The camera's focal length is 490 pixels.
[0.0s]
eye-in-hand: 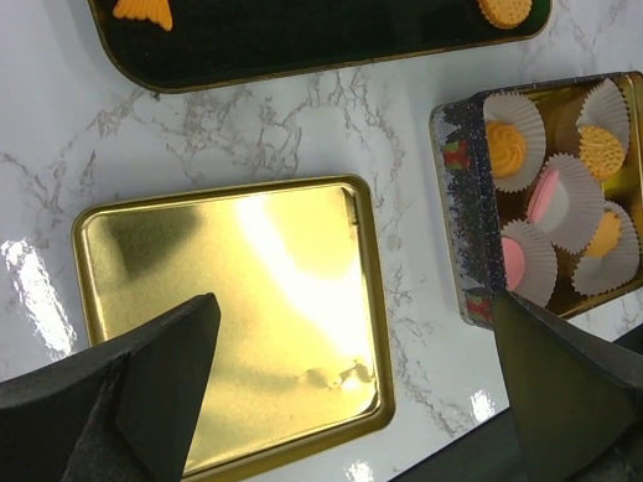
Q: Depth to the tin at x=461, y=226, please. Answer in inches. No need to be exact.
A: 13in
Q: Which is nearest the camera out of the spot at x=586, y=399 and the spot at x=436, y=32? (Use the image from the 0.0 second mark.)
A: The spot at x=586, y=399
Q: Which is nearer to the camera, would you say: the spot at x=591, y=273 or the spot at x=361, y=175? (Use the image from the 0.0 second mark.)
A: The spot at x=361, y=175
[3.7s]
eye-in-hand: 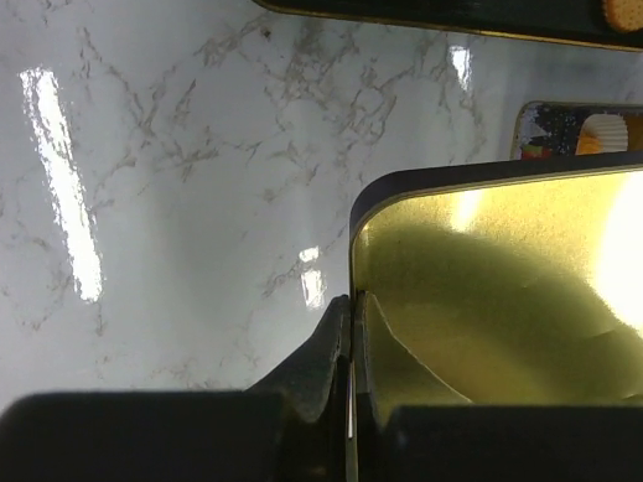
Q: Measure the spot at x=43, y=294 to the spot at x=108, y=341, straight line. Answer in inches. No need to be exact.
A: 2in
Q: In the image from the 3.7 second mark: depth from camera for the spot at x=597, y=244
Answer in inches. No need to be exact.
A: 6in
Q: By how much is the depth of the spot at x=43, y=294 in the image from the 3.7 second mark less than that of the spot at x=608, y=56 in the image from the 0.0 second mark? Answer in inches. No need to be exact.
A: 6in
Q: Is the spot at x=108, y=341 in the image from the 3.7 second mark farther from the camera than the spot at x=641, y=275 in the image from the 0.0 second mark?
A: No
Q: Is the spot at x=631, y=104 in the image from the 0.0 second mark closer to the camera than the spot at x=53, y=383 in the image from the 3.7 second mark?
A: No
